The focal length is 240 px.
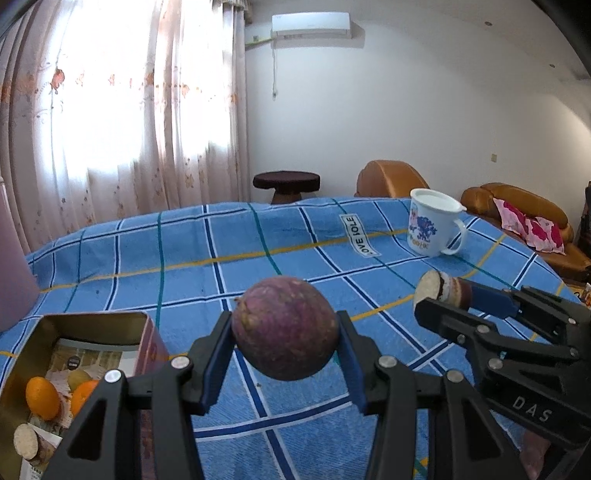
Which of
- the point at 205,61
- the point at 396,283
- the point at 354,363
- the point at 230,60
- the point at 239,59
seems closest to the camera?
the point at 354,363

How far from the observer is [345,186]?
241.1cm

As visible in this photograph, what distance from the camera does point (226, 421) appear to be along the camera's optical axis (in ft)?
0.408

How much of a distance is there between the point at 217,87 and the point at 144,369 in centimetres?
216.4

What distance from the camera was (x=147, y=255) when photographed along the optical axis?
30.0 cm

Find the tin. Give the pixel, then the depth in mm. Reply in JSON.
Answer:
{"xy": [93, 321], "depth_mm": 151}

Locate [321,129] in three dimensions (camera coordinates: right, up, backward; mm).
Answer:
(276, 1137, -2243)

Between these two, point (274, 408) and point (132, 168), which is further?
point (132, 168)

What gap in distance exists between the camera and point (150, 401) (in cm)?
5.5

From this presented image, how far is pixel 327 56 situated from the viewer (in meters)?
1.904

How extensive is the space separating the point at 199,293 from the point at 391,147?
8.018 feet

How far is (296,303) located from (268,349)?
0.021 m

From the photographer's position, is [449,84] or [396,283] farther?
[449,84]

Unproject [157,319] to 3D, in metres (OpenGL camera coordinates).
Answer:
(-0.148, -0.083, -0.213)

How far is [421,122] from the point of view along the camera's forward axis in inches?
79.19

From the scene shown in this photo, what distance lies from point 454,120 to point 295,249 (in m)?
2.683

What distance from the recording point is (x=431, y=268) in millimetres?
325

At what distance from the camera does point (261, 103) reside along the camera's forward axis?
219.7 centimetres
